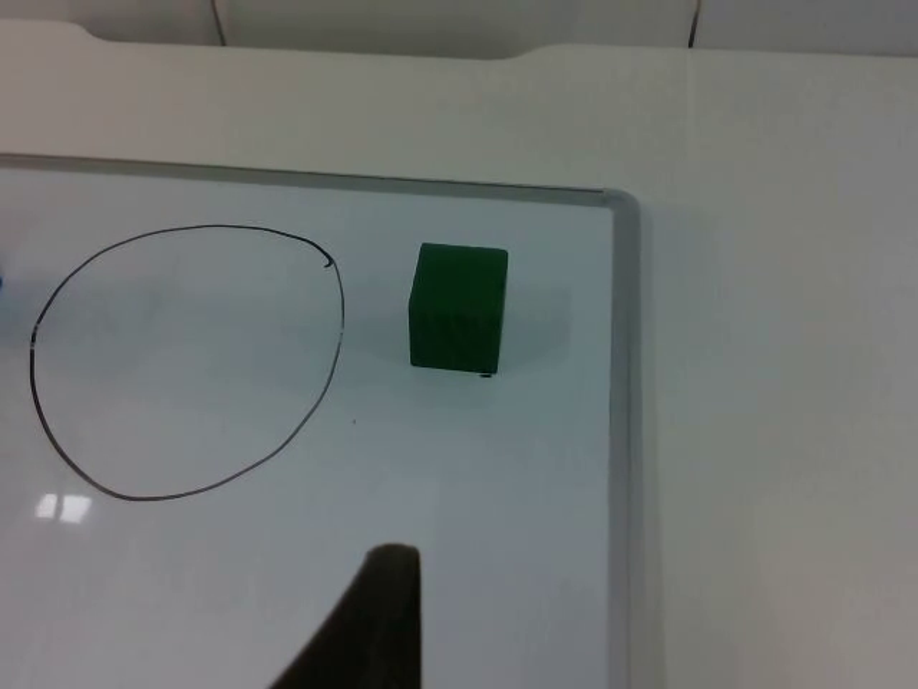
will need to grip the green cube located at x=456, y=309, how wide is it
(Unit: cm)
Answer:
5.0
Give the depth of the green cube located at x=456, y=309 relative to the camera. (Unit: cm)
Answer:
45.0
